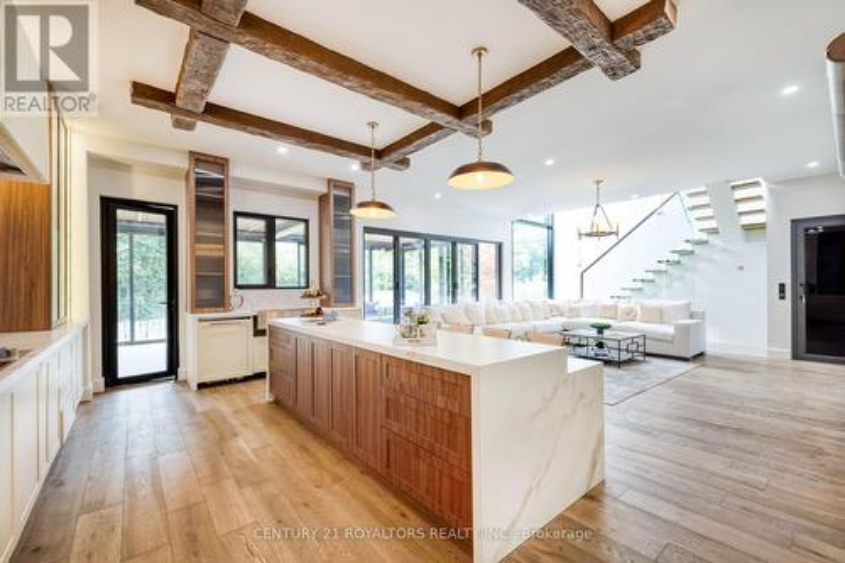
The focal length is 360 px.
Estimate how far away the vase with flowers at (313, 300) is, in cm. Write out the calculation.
Edges: (313, 286), (313, 317)
Physical size ≈ 33.6 cm
Size in the image = 317 - 286 = 31 px
Distance from the camera = focal length × physical size / size in the image = 360 × 33.6 / 31 = 390.2 cm
